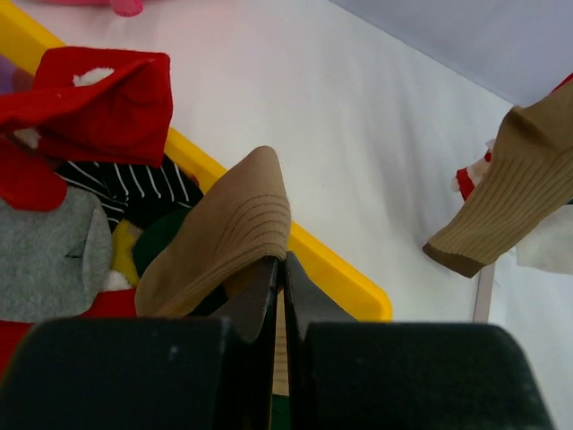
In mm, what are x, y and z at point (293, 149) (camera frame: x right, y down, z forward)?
(6, -73, 378)

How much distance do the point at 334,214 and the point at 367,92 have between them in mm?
216

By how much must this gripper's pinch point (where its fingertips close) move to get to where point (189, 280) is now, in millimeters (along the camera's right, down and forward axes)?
(-43, 12, 17)

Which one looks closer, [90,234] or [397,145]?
[90,234]

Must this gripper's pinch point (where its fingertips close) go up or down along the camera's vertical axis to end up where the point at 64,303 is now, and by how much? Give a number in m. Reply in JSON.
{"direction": "down", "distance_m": 0.027}

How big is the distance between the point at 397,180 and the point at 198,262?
1.110 ft

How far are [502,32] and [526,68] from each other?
0.400 feet

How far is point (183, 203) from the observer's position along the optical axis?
0.249 metres

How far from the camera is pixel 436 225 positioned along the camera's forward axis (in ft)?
1.465

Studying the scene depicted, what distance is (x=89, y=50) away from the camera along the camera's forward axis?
21.1 cm

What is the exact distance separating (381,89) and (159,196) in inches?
15.30

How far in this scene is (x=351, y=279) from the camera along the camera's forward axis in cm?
26.8

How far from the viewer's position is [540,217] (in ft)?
1.007

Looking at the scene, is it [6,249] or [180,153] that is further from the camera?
[180,153]

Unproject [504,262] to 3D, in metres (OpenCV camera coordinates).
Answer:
(0.302, 0.064, 0.484)

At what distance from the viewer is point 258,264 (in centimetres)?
13.3

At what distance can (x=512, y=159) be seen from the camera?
30.3 centimetres

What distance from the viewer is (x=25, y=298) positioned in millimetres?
176

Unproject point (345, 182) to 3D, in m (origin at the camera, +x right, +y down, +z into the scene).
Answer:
(0.065, -0.039, 0.396)

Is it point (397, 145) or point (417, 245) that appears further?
point (397, 145)

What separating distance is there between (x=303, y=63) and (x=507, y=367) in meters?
0.463

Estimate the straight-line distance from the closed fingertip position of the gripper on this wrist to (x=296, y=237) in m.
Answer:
0.109

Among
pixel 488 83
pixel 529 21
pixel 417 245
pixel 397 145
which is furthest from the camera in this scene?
pixel 488 83

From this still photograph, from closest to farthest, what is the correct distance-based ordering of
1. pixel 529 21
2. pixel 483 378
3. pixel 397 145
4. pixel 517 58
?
pixel 483 378 → pixel 397 145 → pixel 529 21 → pixel 517 58

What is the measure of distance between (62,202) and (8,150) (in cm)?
3.9

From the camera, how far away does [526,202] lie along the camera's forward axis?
0.304m

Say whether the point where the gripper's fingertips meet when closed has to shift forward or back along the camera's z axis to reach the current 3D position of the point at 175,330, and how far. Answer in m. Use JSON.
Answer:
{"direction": "back", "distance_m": 0.116}
